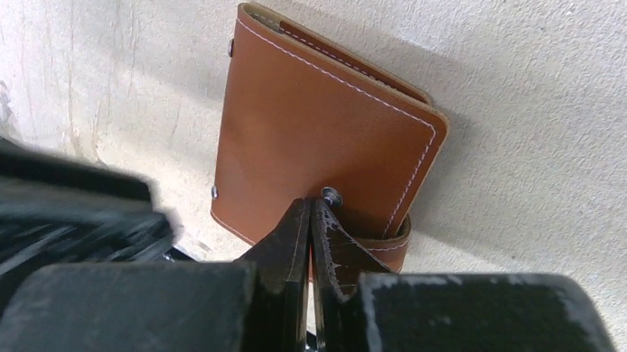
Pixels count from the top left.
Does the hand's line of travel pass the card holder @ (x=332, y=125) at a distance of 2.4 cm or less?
no
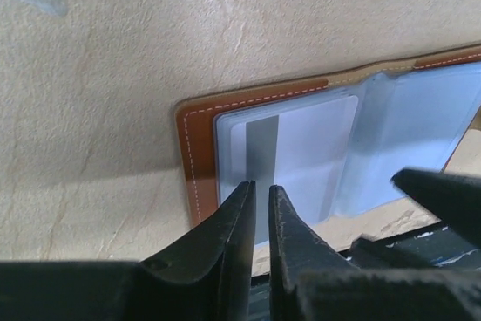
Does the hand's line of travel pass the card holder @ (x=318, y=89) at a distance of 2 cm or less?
no
